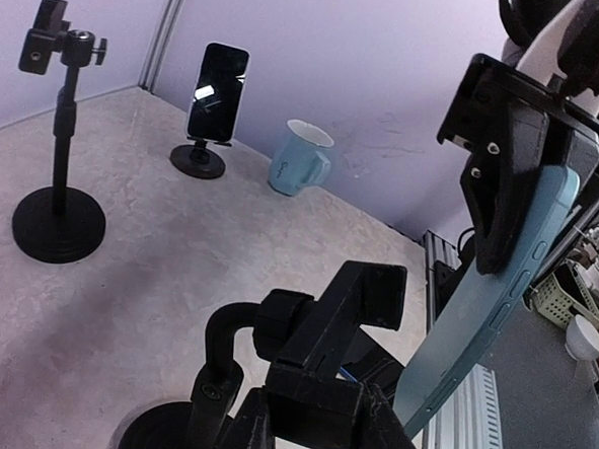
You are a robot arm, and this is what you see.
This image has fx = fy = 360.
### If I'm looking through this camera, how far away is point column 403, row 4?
Roughly 55.4 cm from the viewpoint.

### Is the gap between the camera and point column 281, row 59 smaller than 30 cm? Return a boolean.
false

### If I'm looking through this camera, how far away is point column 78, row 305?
Looks like 28.9 cm.

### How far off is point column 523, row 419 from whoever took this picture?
I'd say 40.3 cm.

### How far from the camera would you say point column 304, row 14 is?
The camera is 61.3 cm from point column 304, row 14.

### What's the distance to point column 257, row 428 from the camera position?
About 7.4 cm from the camera.

